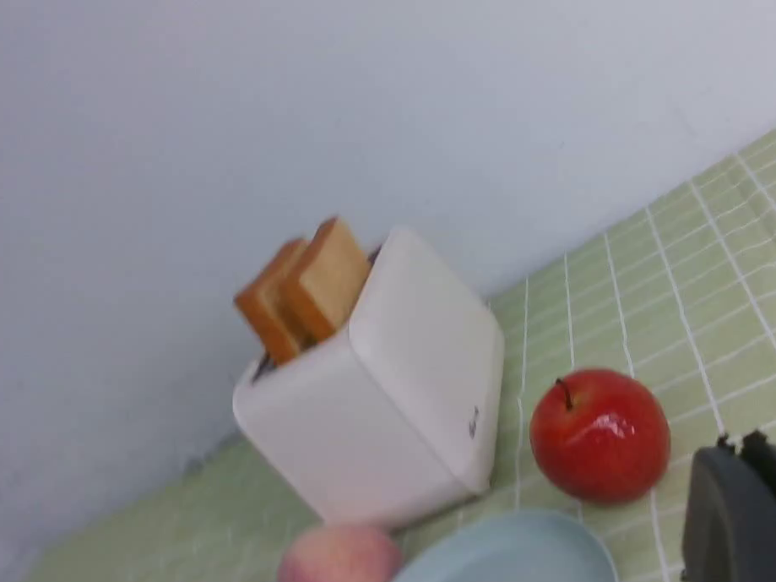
Hit the round light blue plate near [525, 560] sideways toward the farthest side edge of the frame. Which way is that, right or left? left
Is the red apple near [600, 429] less or more of a hazard to an arm working on the right side of the view than to one on the left? more
